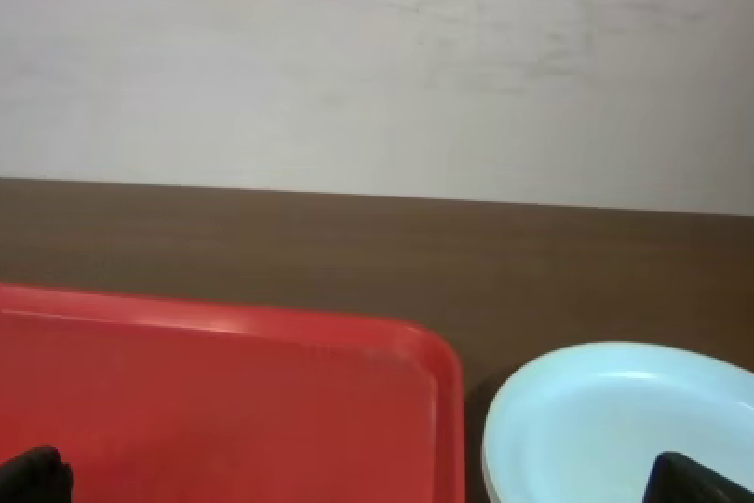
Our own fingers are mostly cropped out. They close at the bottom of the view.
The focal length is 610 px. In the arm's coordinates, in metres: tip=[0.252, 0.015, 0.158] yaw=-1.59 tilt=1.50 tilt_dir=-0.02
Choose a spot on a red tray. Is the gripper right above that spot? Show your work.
Red tray: pixel (254, 425)
Spot straight below the gripper: below the image
Gap right in the image ~ -0.056 m
Gap up in the image ~ 0.183 m
Image right, in the arm's axes = (cos(yaw), sin(yaw)) = (cos(-1.59), sin(-1.59)) = (-0.019, -1.000)
Image up, in the arm's axes = (-sin(yaw), cos(yaw)) = (1.000, -0.019)
Move = gap right * image right + gap up * image up = -0.056 * (-0.019, -1.000) + 0.183 * (1.000, -0.019) = (0.184, 0.053) m
New position = tip + move = (0.252, 0.015) + (0.184, 0.053) = (0.436, 0.068) m
Distance to move = sqrt(0.184**2 + 0.053**2) = 0.191 m
Lined up (within 0.02 m)? 0.191 >= 0.02, so no
